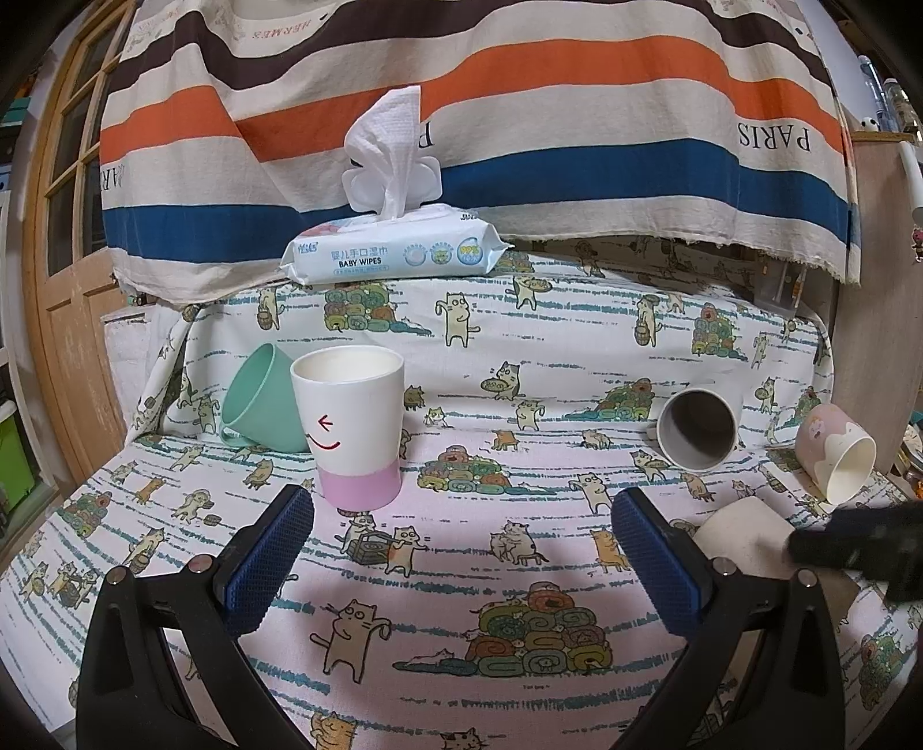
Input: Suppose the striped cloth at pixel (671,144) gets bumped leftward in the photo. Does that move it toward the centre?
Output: yes
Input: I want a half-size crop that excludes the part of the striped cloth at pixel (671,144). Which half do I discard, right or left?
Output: right
